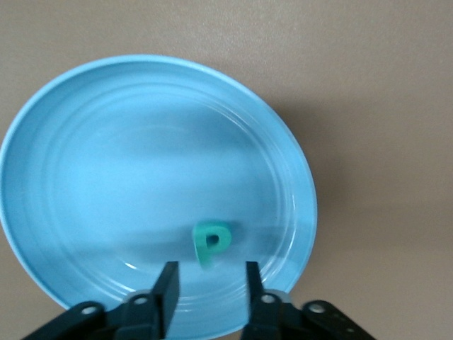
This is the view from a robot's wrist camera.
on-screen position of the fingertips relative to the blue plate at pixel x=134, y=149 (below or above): below
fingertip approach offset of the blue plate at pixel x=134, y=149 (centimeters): 1.9
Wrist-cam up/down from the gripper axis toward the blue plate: up
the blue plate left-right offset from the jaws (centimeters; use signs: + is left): +5.0
